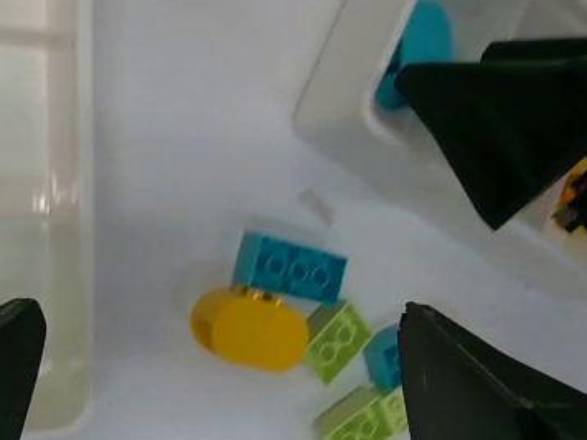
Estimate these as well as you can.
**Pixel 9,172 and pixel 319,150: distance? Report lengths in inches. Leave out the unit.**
7.2

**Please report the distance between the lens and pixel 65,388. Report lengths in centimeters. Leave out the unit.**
31.0

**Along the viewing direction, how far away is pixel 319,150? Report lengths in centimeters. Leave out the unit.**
40.7

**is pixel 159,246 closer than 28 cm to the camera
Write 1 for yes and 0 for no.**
0

